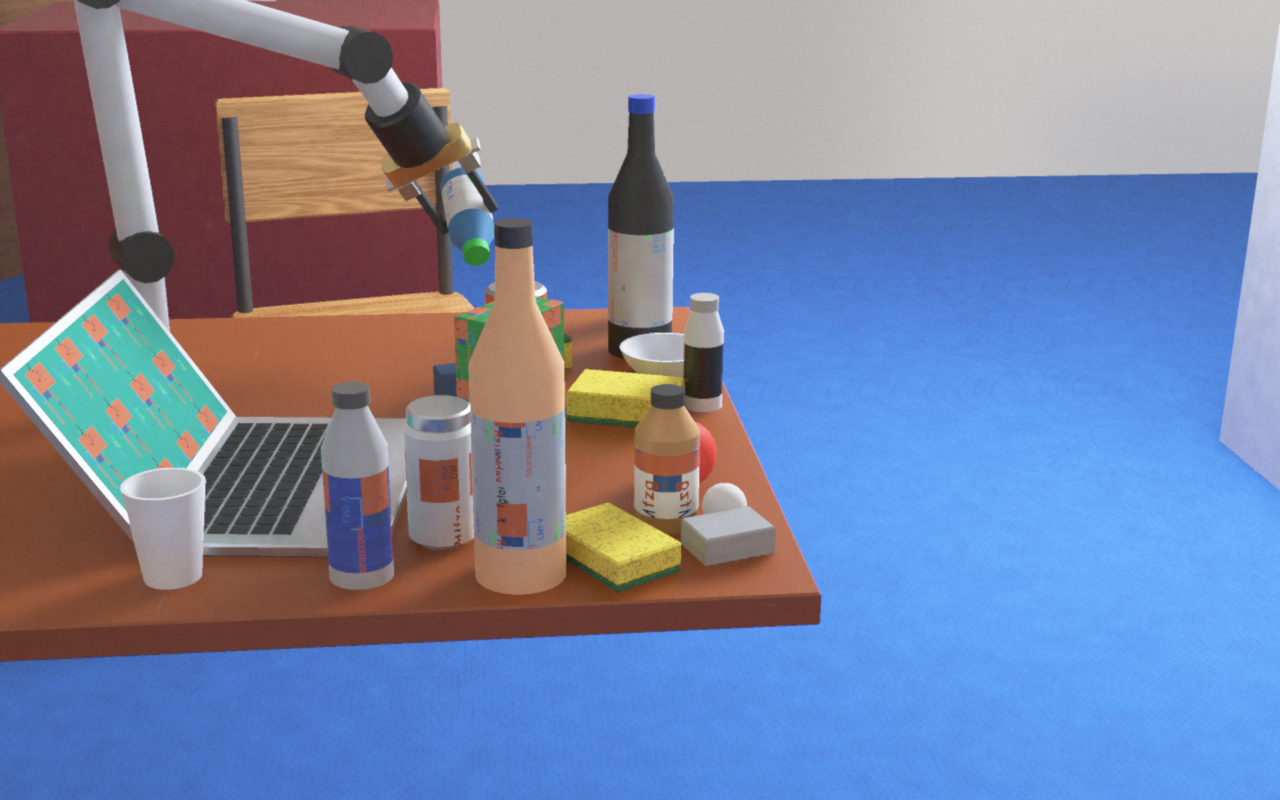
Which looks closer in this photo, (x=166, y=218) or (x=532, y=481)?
(x=532, y=481)

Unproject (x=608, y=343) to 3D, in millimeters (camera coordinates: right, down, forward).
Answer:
(-37, -67, 1862)

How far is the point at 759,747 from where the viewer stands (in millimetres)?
2385

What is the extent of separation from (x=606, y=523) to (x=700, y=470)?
14.7 centimetres

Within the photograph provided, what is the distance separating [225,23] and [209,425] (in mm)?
401

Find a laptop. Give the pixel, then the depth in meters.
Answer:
[173, 417], 1.502 meters

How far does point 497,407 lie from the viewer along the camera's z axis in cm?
122.7

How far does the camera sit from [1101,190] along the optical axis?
19.711 ft

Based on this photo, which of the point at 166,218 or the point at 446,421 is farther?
the point at 166,218

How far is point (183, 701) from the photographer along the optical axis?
2.497 m

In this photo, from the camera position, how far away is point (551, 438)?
1.247m

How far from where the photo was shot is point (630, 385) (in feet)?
5.425

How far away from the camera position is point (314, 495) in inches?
56.52

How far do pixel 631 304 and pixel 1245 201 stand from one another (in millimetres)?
4669

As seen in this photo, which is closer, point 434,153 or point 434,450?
point 434,450

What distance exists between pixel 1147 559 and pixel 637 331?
1.574 m

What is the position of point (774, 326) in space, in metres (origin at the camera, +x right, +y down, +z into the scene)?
(0.374, -0.204, 4.367)

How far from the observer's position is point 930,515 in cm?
318.5
